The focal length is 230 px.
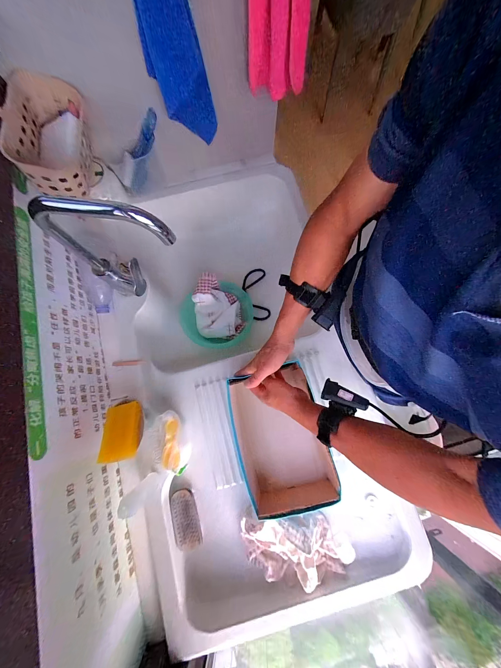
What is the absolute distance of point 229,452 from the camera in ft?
1.885

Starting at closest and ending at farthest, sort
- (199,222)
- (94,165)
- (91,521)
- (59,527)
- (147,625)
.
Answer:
(59,527) → (91,521) → (147,625) → (94,165) → (199,222)

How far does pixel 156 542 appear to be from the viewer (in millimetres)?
567

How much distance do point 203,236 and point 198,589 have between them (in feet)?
3.022

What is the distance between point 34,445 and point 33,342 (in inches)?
6.64

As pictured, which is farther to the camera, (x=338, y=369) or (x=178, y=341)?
(x=178, y=341)

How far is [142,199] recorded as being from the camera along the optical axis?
2.203 feet

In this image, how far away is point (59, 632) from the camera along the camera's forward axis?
0.314 m

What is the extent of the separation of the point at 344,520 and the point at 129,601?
48.1cm

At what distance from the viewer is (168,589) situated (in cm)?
51.6

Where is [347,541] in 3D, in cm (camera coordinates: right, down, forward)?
(21.4, 45.9, 50.3)

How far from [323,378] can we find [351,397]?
0.583 ft

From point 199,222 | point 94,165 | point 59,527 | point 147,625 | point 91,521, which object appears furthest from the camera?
point 199,222

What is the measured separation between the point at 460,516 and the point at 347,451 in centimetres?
13.0

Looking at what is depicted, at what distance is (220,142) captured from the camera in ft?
2.071

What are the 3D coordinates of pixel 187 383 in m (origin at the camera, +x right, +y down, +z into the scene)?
(-0.170, 0.133, 0.616)

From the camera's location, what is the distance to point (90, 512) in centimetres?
41.0

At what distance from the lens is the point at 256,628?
0.454m

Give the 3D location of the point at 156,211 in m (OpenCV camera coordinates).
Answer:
(-0.277, -0.361, 0.670)

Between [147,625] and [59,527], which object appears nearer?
[59,527]

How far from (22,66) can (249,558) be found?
3.540ft

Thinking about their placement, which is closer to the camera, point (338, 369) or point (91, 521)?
point (91, 521)

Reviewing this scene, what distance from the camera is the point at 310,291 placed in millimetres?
395
